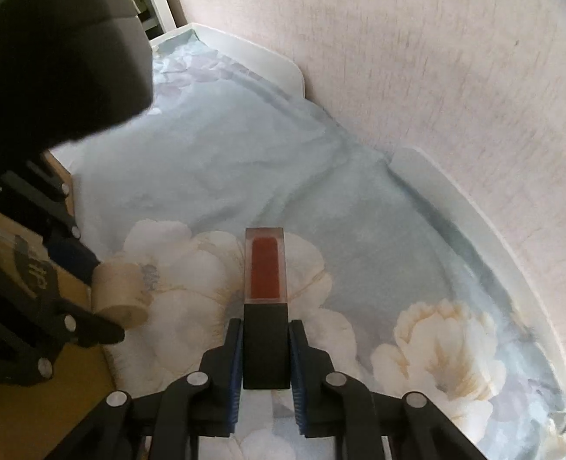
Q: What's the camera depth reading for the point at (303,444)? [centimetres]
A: 11.9 centimeters
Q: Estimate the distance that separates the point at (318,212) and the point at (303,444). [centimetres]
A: 15.6 centimeters
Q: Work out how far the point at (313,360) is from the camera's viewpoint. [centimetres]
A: 8.5 centimeters
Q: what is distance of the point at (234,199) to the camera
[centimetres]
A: 20.1 centimeters
